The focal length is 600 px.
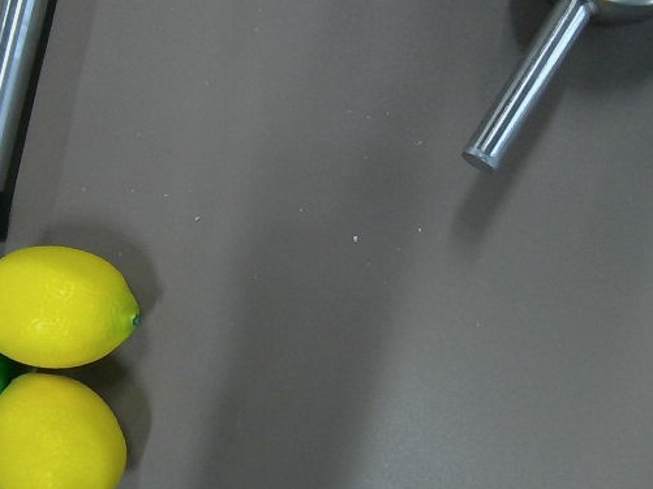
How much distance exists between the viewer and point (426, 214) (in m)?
0.340

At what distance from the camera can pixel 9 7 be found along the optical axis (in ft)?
1.217

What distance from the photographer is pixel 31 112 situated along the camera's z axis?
389mm

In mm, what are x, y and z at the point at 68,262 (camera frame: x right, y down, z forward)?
(-141, 10, 333)

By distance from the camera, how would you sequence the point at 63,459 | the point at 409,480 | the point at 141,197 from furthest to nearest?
the point at 141,197, the point at 409,480, the point at 63,459

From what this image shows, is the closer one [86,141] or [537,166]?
[537,166]

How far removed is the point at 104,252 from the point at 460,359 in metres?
0.224

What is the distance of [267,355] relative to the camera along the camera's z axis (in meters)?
0.357

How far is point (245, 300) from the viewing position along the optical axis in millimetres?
360

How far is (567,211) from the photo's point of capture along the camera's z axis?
0.325 metres

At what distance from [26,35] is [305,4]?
174mm

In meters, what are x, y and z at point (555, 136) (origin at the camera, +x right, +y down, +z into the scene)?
(0.126, -0.060, 0.327)

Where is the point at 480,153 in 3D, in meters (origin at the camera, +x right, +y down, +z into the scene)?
(0.071, -0.042, 0.277)

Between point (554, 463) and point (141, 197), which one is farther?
point (141, 197)

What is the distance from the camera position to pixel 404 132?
34.3cm

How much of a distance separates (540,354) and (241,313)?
0.560 ft

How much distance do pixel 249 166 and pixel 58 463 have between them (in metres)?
0.189

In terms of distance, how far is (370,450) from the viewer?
0.345 meters

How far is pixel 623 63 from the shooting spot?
0.320 metres

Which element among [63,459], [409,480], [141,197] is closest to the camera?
[63,459]

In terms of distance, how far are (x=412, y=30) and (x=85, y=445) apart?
0.290m

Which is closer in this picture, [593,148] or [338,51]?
[593,148]

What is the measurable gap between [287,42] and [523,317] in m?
0.209
